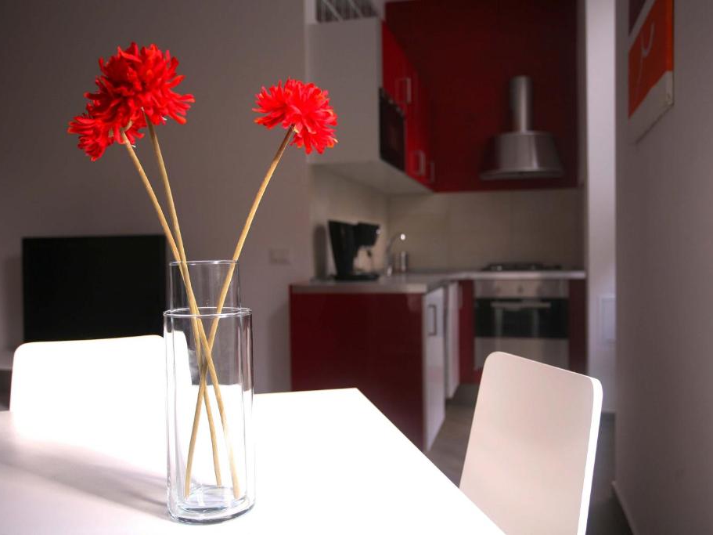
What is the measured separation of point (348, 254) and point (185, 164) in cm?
97

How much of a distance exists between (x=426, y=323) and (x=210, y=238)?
3.97 feet

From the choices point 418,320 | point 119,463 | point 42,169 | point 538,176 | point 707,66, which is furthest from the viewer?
point 538,176

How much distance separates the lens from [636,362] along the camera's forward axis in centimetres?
223

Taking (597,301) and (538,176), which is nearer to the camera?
(597,301)

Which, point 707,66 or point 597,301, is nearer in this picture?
point 707,66

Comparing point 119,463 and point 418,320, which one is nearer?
point 119,463

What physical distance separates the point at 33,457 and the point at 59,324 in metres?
2.68

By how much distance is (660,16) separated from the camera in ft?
5.34

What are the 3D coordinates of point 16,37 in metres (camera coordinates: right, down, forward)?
(-1.89, -1.28, 3.66)

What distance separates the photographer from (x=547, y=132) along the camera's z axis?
4664mm

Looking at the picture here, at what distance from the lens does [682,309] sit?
5.09ft

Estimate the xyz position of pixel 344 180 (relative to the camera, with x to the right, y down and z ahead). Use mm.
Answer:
(-71, -526, 3979)

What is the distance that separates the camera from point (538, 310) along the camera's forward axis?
4.20 m

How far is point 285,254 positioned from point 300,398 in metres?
1.89

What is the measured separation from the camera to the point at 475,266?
16.3 ft

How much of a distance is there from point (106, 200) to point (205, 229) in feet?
2.06

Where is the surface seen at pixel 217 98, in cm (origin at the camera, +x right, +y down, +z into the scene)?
(-71, -87, 337)

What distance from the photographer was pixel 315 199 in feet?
11.1

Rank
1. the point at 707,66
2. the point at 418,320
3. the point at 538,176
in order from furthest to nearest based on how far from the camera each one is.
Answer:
1. the point at 538,176
2. the point at 418,320
3. the point at 707,66

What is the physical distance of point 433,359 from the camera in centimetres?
328

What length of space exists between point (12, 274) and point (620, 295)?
322 centimetres

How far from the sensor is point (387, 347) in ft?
10.0
